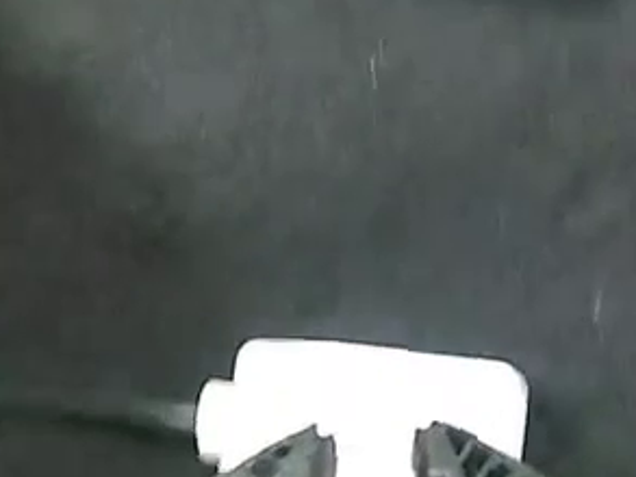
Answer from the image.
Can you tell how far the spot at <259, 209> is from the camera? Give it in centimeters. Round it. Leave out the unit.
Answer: 20
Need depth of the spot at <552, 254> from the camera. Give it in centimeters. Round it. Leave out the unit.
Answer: 18
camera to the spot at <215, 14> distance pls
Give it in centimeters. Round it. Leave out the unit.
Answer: 21
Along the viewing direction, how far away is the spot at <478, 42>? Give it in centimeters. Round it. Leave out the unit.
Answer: 20
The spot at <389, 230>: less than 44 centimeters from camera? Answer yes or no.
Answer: Yes
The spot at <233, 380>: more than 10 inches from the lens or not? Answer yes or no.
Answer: No
